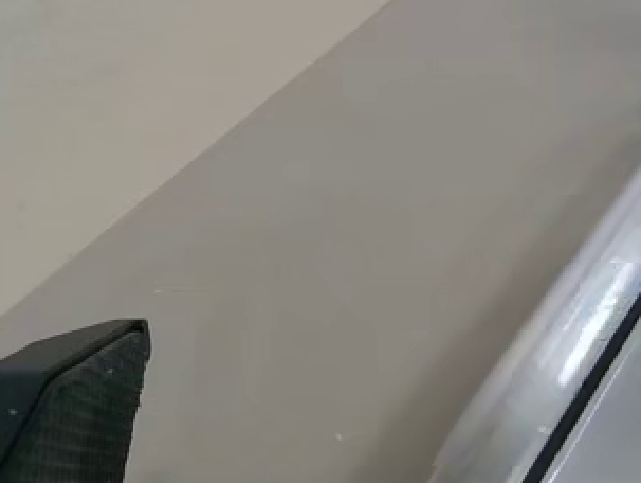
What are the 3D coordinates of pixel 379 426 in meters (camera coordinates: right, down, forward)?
(0.016, 0.051, 0.227)

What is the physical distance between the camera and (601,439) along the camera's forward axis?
0.210 m

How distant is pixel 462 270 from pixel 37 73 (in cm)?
25.7

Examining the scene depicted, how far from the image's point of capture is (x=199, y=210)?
0.325 m

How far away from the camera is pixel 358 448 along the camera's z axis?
0.223 meters

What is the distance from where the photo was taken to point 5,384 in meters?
0.076

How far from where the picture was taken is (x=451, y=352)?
0.244 metres

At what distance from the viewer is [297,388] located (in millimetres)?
245

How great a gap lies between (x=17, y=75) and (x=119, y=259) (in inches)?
6.49

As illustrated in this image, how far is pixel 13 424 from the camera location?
0.229 feet

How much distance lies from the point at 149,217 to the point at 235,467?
0.131 m

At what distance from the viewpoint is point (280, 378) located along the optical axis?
0.817 ft

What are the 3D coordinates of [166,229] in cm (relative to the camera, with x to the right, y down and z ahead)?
(-5.7, -0.4, 31.9)

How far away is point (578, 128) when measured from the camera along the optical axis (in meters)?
0.324

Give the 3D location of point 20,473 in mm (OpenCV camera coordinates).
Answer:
(-24, 19, 67)
